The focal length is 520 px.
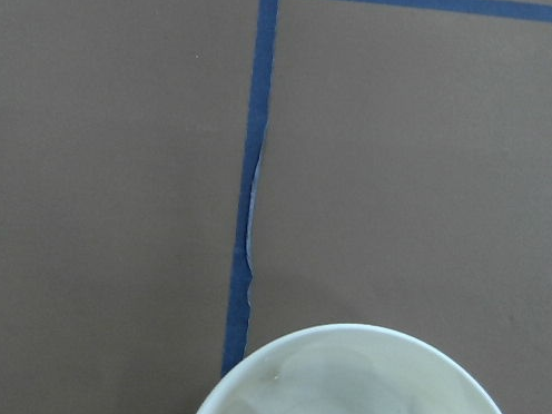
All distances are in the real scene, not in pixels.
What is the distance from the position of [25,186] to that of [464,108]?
0.210m

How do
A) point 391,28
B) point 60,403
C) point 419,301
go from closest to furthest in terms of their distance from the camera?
point 60,403 < point 419,301 < point 391,28

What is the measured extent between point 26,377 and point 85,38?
0.157 metres

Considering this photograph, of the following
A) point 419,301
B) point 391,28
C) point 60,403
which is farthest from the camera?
point 391,28

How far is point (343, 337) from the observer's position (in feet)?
0.629

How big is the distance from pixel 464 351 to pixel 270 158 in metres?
0.121

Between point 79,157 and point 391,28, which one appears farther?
point 391,28

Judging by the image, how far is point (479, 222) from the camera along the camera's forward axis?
24.3 centimetres

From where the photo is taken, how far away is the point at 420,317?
0.232 meters

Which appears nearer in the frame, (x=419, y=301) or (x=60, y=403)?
(x=60, y=403)

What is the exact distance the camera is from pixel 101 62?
245 mm

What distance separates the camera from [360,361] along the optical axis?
211 millimetres

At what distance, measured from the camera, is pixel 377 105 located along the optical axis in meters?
0.251

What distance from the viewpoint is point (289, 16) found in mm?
257

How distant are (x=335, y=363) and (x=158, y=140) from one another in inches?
4.95

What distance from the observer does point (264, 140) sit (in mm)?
243

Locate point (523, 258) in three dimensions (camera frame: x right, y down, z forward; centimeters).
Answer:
(11.3, 2.4, 24.1)

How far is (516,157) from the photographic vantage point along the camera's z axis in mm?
251

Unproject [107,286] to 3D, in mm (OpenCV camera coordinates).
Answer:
(-74, 35, 224)

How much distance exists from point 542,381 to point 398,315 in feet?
0.223

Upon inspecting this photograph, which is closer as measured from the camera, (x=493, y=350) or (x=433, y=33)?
(x=493, y=350)

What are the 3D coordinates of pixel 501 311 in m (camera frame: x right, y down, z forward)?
(0.100, 0.046, 0.236)

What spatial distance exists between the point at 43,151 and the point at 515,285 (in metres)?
0.223
